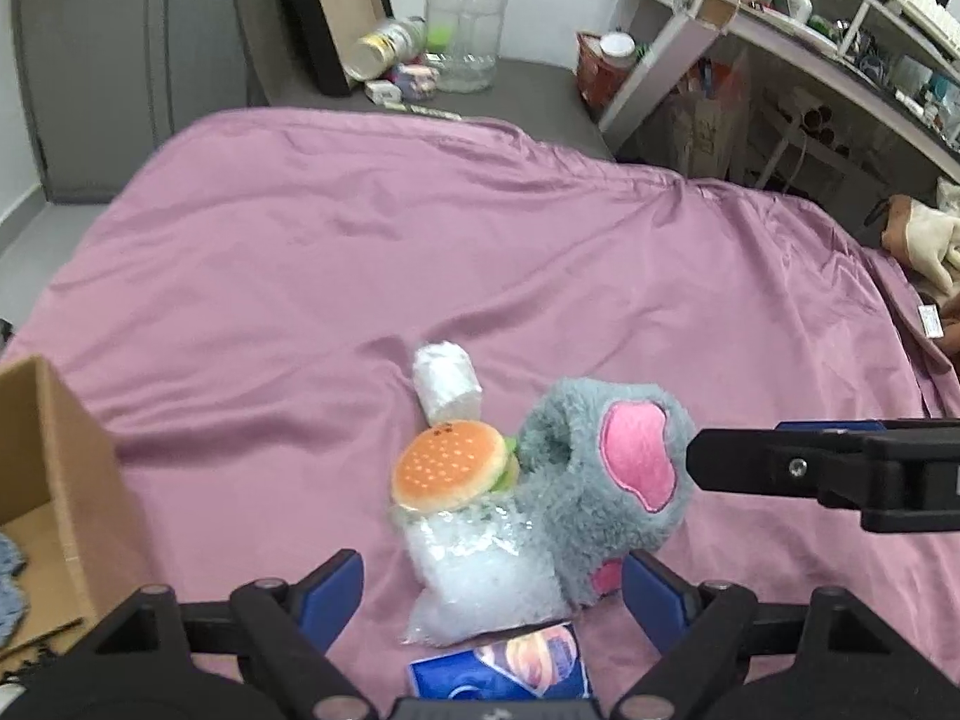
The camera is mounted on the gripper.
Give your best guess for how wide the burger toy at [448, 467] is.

Looks like 5.8 cm.

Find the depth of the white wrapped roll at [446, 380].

It's roughly 26.0 cm from the lens.

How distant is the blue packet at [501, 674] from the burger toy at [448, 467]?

Best guess: 9.1 cm.

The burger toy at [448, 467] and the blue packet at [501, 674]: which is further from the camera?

The burger toy, by depth.

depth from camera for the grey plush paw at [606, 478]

The depth is 19.8 cm.

